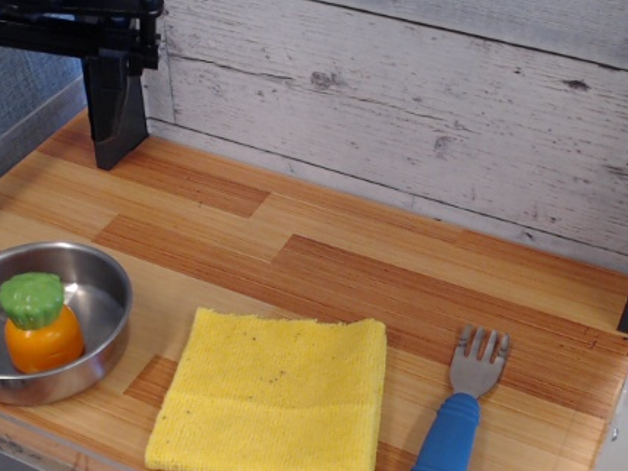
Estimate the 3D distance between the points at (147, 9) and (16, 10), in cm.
4.7
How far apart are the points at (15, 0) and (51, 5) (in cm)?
1.3
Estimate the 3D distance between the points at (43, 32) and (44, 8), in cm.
2.0
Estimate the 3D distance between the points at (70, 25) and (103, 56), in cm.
2.3
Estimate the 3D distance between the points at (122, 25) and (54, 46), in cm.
2.9
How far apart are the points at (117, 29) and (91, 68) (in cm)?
1.8
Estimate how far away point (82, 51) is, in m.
0.350
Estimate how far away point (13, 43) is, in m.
0.349
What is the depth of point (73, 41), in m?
0.346
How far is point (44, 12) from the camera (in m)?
0.328
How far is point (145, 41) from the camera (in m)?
0.346
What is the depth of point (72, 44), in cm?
34.7
